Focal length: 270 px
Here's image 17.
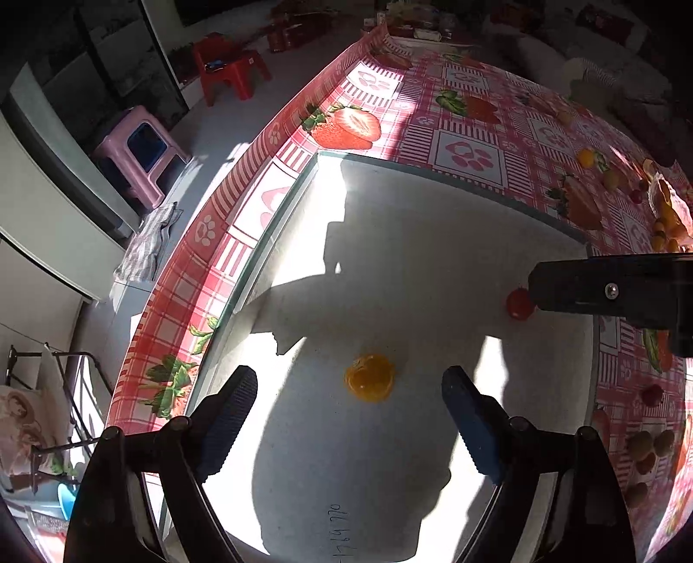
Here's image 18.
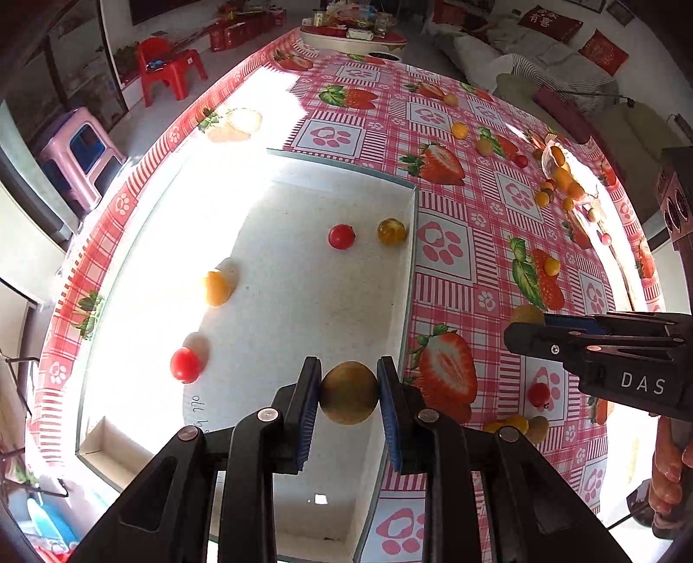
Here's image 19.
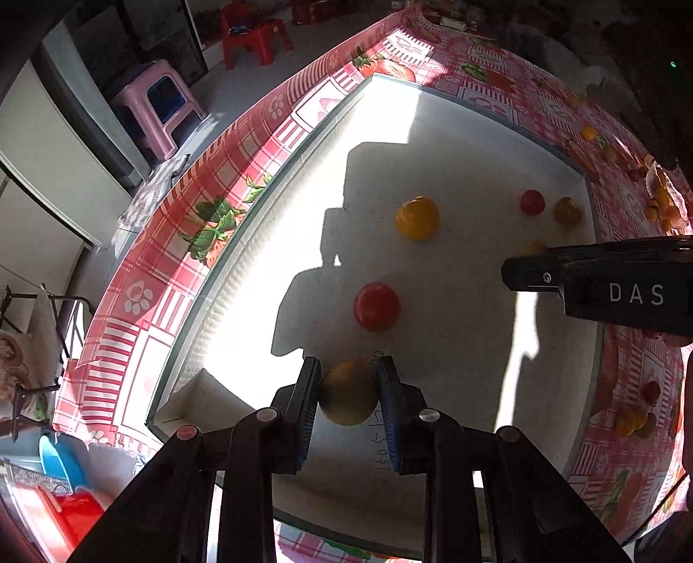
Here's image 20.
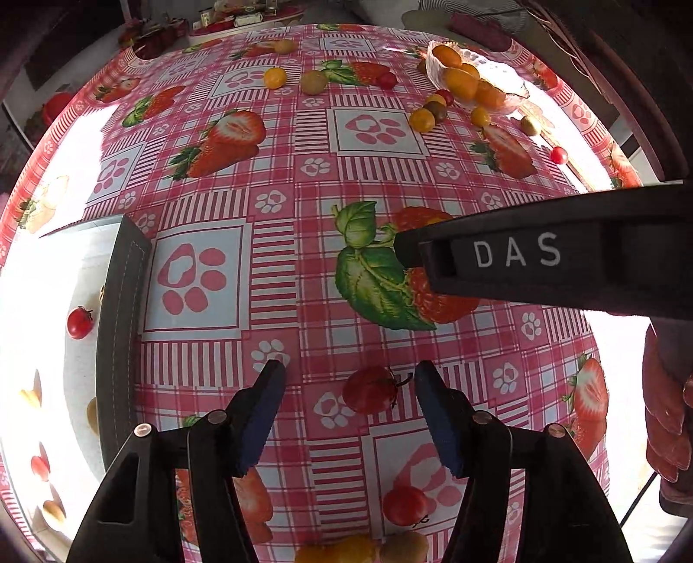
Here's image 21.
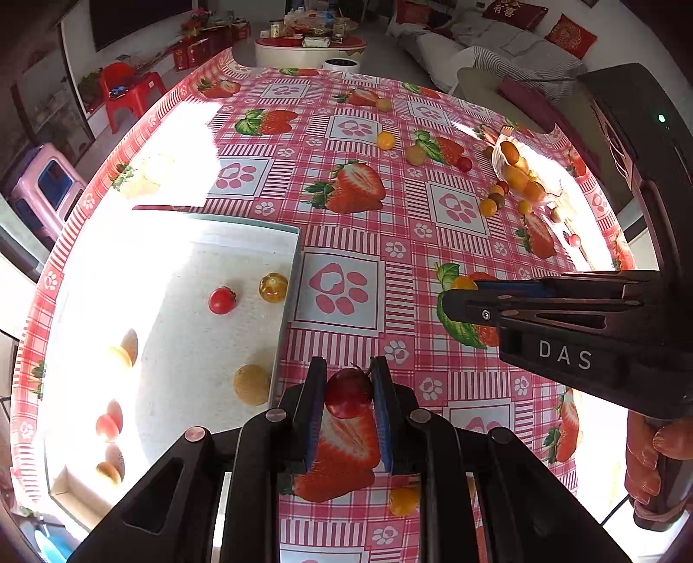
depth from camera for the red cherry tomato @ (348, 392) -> around 106 millimetres
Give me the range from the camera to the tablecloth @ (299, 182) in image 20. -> around 158 millimetres
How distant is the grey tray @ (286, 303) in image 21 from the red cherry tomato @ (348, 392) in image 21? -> around 80 millimetres
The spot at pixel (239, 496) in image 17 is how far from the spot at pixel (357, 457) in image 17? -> around 75 millimetres
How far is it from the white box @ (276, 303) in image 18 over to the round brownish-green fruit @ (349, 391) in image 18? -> around 100 millimetres
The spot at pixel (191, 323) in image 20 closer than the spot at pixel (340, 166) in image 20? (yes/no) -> yes
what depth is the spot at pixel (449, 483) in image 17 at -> around 112 millimetres
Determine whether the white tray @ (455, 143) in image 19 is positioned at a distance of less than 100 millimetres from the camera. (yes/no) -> no
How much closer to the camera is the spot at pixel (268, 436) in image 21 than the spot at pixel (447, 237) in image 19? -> 85 millimetres
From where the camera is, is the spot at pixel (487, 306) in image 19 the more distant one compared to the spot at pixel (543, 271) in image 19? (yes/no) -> yes
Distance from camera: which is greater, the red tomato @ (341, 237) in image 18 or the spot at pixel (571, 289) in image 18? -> the spot at pixel (571, 289) in image 18
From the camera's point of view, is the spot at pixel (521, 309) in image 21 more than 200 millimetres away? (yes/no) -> no
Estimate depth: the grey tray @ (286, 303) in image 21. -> around 166 millimetres
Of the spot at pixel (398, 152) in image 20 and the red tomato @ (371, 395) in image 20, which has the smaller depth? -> the red tomato @ (371, 395) in image 20
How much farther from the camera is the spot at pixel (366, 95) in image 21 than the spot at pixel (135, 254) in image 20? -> 248 millimetres
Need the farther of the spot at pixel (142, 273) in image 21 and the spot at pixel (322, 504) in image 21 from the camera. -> the spot at pixel (142, 273) in image 21
